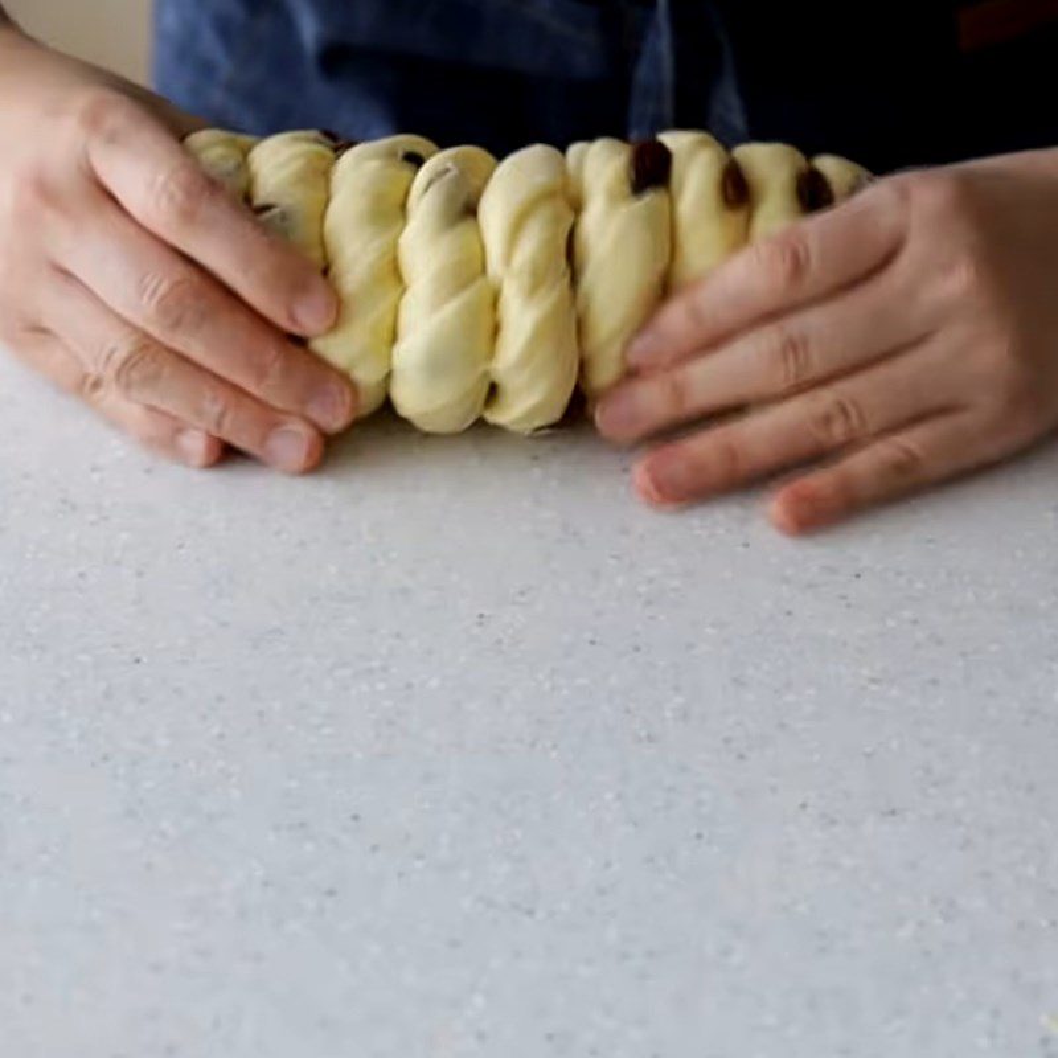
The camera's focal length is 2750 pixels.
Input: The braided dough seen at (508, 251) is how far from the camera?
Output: 71.1 centimeters.
